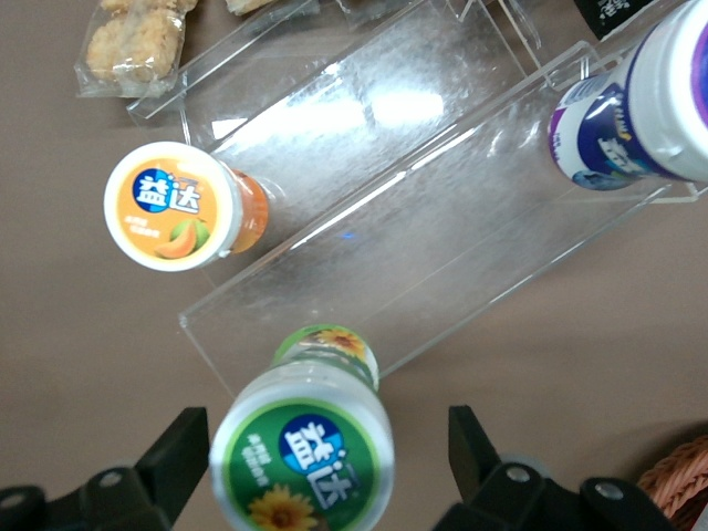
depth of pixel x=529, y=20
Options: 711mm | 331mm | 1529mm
331mm
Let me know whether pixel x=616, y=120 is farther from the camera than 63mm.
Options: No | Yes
Yes
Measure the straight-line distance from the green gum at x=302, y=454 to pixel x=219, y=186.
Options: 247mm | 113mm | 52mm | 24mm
113mm
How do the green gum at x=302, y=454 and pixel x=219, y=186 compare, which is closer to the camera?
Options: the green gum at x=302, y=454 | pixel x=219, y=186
the green gum at x=302, y=454
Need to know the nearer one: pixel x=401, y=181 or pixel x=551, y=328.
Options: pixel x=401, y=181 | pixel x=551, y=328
pixel x=401, y=181
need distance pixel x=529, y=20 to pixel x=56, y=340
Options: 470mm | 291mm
470mm
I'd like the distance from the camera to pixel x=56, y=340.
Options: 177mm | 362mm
362mm
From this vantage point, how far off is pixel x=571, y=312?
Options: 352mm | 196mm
352mm
